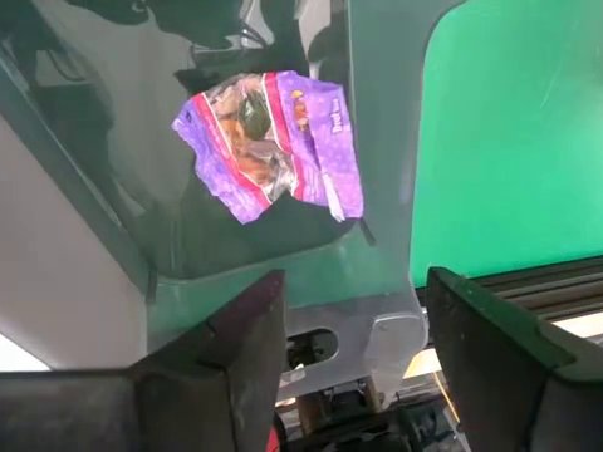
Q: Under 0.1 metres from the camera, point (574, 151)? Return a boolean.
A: False
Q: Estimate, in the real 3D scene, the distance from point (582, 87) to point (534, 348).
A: 0.202 metres.
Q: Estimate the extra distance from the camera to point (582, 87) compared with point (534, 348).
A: 0.142 metres.
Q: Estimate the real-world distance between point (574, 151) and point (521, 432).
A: 0.230 metres.
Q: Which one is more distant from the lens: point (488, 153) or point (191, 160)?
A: Point (488, 153).
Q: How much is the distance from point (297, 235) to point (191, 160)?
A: 0.077 metres.
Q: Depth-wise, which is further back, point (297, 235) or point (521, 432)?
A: Point (297, 235).
